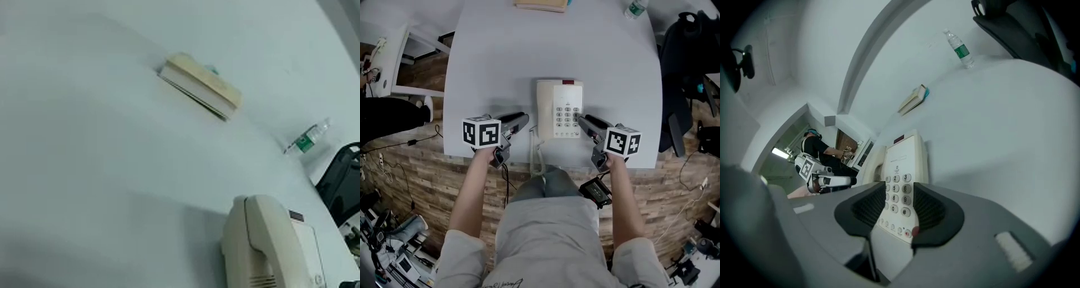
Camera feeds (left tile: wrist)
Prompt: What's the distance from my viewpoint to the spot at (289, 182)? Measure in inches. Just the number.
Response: 19.8

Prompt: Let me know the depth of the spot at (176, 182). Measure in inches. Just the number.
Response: 10.4

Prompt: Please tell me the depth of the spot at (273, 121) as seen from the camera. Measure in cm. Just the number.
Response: 98.7

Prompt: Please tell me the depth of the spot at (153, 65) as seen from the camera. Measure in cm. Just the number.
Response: 56.3

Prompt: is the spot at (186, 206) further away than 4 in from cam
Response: yes

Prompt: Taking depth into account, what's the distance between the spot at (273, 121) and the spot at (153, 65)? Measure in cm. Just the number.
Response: 71.2

